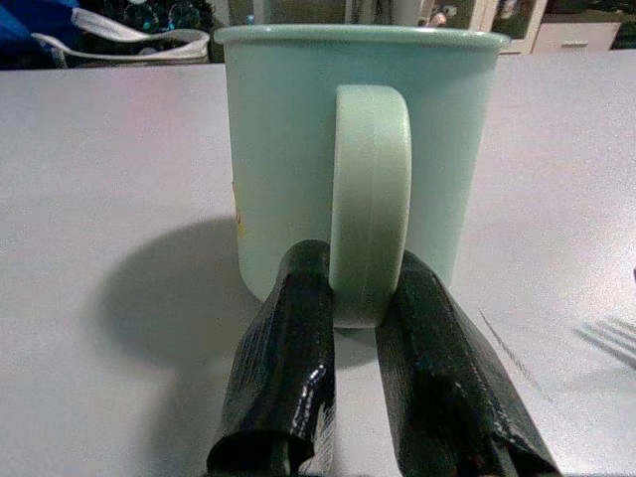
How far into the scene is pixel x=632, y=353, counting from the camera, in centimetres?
12.1 centimetres.
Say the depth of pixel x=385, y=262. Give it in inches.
2.8 inches.
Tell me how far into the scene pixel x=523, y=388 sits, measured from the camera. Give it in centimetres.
11.2 centimetres.
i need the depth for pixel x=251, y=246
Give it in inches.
5.4 inches.
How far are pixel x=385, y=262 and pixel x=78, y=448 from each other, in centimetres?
8.4 centimetres.
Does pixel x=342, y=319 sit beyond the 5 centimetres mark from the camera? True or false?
True.
